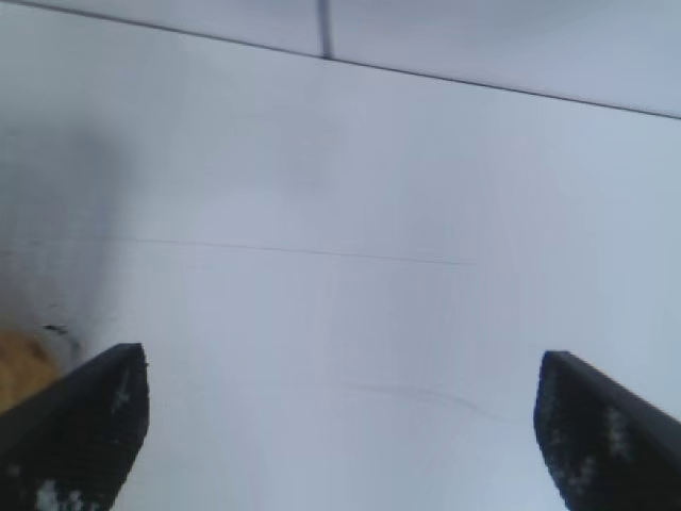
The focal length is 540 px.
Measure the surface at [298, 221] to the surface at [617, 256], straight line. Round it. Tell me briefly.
Around 18 cm.

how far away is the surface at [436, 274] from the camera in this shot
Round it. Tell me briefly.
Somewhere near 30 cm.

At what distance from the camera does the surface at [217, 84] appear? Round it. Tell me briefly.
Maybe 31 cm.

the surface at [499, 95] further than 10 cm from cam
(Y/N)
Y

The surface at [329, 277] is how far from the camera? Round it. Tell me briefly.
Roughly 30 cm.

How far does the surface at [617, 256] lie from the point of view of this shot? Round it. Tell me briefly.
Depth: 30 cm.

